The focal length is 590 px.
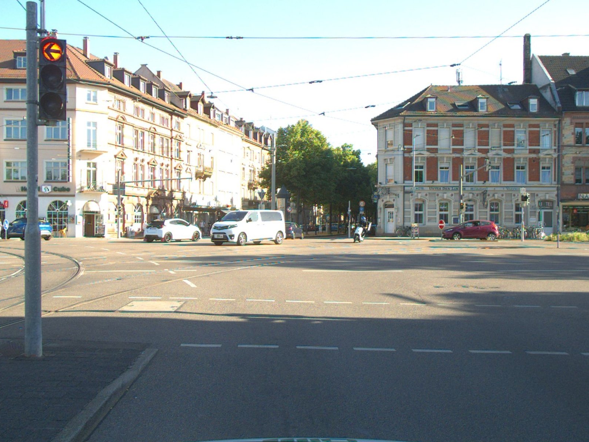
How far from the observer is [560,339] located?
309 inches

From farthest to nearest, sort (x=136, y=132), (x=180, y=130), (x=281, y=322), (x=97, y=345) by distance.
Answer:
(x=180, y=130) → (x=136, y=132) → (x=281, y=322) → (x=97, y=345)

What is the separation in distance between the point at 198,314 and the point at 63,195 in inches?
2048

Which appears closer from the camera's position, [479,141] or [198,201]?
[479,141]

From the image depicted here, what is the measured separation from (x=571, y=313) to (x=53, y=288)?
978cm

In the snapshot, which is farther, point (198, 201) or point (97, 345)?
point (198, 201)

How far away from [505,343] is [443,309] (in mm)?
2628

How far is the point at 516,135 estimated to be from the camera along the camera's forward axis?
58902mm

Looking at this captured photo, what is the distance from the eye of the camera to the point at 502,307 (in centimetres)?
1052

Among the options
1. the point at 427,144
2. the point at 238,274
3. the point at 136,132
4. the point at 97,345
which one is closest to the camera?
the point at 97,345

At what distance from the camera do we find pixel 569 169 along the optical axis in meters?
58.9

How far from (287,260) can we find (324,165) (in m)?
50.4

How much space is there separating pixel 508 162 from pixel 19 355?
190ft

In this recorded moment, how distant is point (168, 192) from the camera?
72.1 metres

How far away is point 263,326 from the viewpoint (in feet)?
27.1

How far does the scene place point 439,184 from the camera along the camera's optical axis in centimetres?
5806

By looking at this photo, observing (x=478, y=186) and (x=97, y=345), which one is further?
(x=478, y=186)

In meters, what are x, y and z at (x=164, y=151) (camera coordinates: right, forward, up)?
(-15.68, 71.09, 7.98)

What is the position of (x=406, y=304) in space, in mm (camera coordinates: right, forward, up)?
(2020, 10835, -1431)

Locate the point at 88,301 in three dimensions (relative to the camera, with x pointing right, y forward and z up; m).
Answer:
(-3.53, 10.07, -1.31)

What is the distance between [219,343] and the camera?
726 centimetres

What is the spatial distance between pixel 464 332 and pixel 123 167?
57576mm

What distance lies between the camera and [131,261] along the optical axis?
63.7 ft
